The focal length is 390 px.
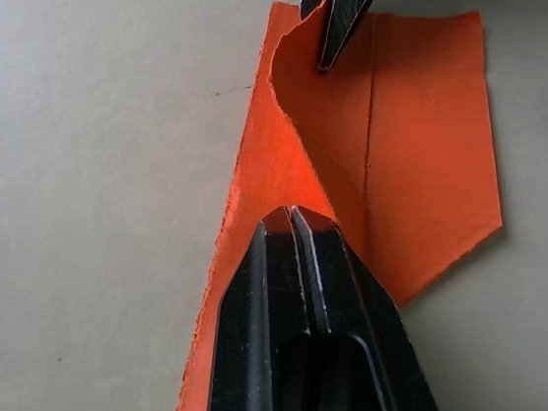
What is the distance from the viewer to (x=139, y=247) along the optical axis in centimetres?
10.5

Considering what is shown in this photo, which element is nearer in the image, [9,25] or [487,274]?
[487,274]

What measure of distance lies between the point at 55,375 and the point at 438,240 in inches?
3.97

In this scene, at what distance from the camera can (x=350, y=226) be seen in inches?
3.96

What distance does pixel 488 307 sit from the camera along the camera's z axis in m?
0.095

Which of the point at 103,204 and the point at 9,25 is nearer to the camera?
the point at 103,204

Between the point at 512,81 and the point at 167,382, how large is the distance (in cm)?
13.3

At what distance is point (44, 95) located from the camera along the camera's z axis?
126mm

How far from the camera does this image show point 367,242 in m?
0.102

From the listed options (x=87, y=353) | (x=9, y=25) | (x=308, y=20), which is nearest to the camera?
(x=87, y=353)

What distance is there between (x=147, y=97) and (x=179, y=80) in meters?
0.012

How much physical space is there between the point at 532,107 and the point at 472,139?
0.023 metres

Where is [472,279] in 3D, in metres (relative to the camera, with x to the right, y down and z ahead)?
(0.049, 0.018, 0.098)

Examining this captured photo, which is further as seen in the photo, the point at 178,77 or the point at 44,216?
the point at 178,77

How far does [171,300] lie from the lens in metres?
0.099

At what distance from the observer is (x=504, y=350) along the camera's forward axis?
91mm

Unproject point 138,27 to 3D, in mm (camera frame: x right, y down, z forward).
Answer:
(-50, -66, 140)

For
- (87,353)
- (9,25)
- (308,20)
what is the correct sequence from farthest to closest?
(9,25) > (308,20) > (87,353)

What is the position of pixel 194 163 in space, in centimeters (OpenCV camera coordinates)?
(-2.4, -1.3, 11.6)

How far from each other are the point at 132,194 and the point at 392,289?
76 millimetres

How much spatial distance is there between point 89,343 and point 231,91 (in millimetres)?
85

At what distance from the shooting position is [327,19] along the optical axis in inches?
4.65

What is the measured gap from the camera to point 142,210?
11.0cm
